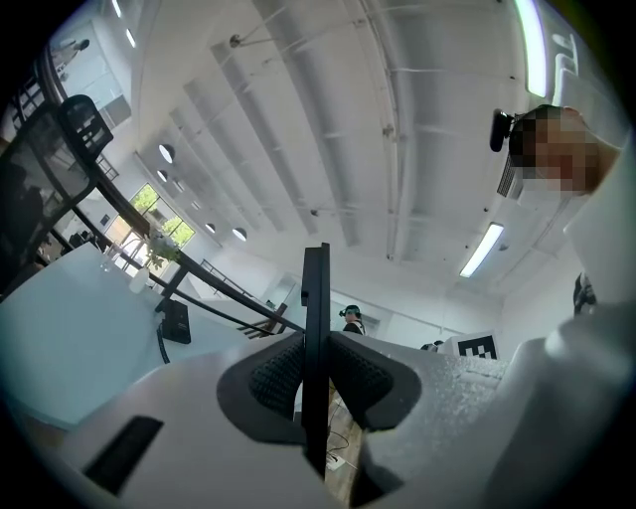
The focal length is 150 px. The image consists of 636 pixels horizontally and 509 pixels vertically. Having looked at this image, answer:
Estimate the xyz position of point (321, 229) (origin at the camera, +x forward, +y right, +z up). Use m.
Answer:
(4.529, 0.125, 0.797)

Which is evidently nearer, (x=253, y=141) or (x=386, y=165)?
(x=386, y=165)

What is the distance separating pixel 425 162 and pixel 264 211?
14.921ft

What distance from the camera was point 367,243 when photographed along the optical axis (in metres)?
3.942

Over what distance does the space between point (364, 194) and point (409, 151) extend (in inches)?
51.22

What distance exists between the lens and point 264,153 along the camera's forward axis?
122.44 inches

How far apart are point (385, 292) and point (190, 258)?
142.02 inches

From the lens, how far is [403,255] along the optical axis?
346.3cm

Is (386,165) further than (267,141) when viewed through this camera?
No

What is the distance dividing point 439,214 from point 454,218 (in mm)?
284

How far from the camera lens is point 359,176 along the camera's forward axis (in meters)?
2.631

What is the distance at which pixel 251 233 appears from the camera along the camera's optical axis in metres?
6.245

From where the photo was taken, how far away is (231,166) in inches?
148.45

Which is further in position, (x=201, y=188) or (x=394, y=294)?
(x=201, y=188)

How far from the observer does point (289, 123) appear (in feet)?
7.767

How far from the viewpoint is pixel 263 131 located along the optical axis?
2.717 m

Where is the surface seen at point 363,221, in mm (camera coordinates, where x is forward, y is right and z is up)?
(3431, 1090, 810)
